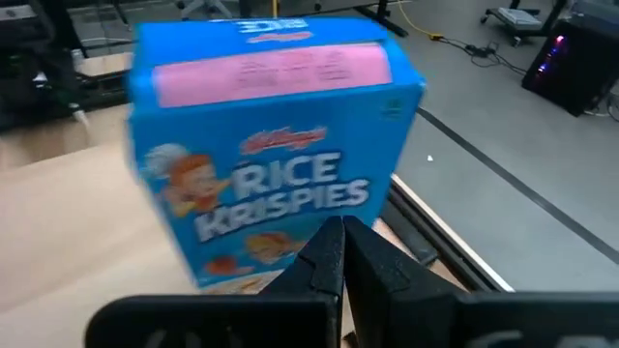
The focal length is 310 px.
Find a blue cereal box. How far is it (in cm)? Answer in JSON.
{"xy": [276, 100], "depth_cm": 7.3}
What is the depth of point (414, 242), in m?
0.354
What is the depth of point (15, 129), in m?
0.441
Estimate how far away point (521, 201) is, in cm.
154.6
